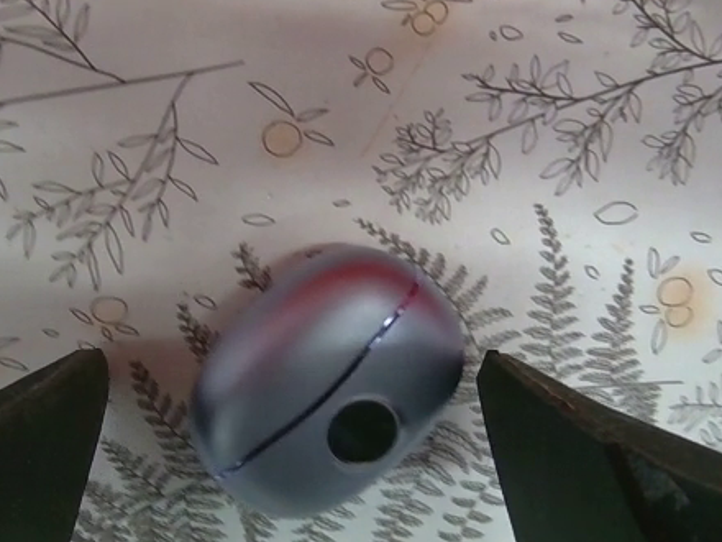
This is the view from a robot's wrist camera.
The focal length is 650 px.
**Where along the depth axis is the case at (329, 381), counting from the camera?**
128 millimetres

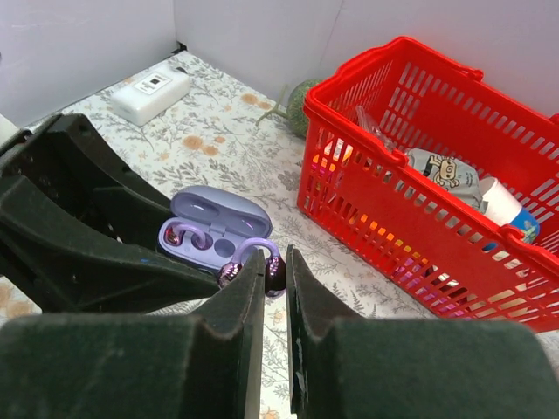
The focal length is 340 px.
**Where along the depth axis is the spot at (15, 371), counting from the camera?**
31 millimetres

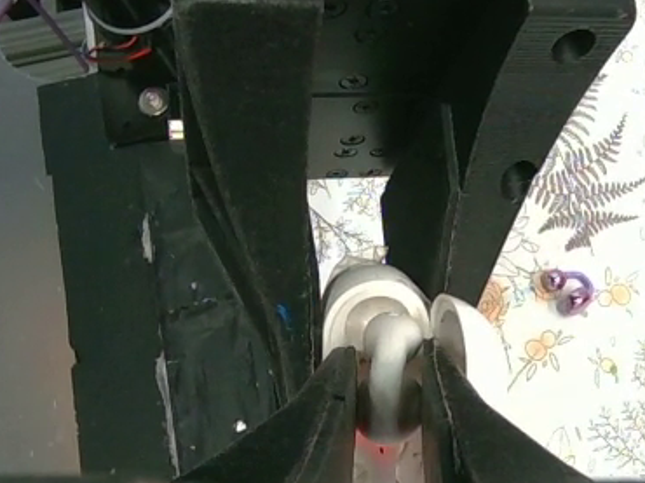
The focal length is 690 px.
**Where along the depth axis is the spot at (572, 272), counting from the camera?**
391 millimetres

